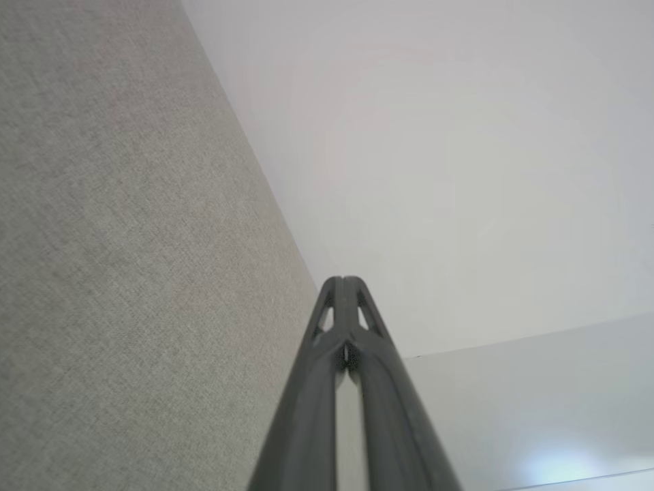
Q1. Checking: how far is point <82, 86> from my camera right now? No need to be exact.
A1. ~0.18 metres

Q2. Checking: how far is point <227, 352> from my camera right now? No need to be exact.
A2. ~0.24 metres

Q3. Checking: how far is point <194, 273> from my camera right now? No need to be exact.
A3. ~0.23 metres

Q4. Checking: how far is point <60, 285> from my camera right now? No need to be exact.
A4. ~0.15 metres

